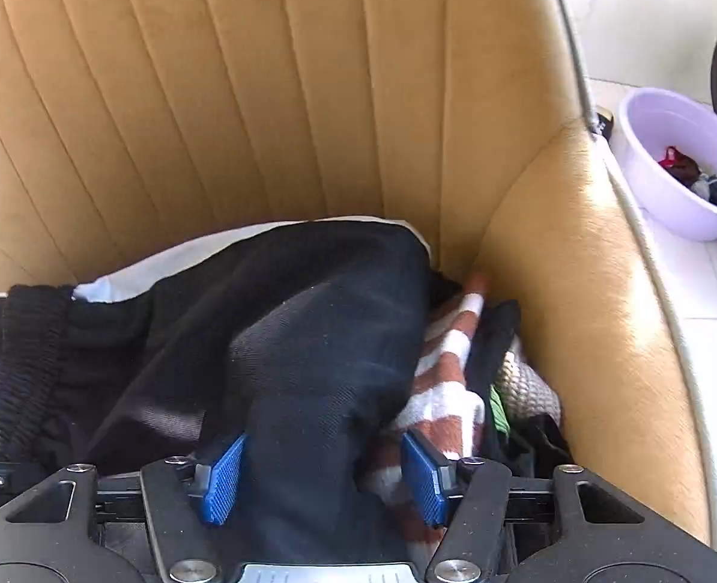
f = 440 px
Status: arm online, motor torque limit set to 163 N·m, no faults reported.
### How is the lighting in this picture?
Bright, with some glare on the right.

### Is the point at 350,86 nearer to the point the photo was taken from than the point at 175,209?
yes

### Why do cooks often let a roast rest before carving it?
Resting helps the meat hold on to its juices when it is sliced.

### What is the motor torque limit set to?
163 N·m

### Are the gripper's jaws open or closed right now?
They are open.

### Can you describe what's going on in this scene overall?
A gripper with blue pads is poised over a pile of clothes or fabric heaped on a tan upholstered seat. The pile includes a large black piece and a brown and white striped one. Off to the right, a light purple tub with a few items in it sits on a pale floor.

